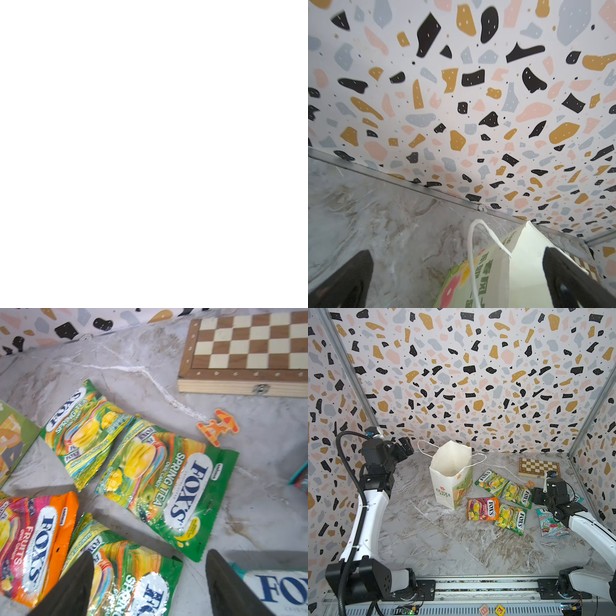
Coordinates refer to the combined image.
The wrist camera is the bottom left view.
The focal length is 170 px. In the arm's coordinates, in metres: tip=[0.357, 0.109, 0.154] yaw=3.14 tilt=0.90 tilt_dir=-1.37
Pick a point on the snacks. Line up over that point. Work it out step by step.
Snacks: pixel (173, 489)
Going straight down, the gripper lands at: (173, 548)
Gap right in the picture ≈ 0.005 m
Gap up in the picture ≈ 0.064 m
Picture right, in the arm's axes = (cos(yaw), sin(yaw)) = (cos(3.14), sin(3.14)) = (-1.000, 0.002)
Picture up, in the arm's axes = (-sin(yaw), cos(yaw)) = (-0.002, -1.000)
Move = gap right × picture right + gap up × picture up = 0.005 × (-1.000, 0.002) + 0.064 × (-0.002, -1.000) = (-0.005, -0.064) m
Target = tip + move = (0.357, 0.109) + (-0.005, -0.064) = (0.352, 0.045) m
Distance to move = √((-0.005)² + (-0.064)²) = 0.064 m
Lined up before the move (within 0.02 m)? 0.064 ≥ 0.02, so no
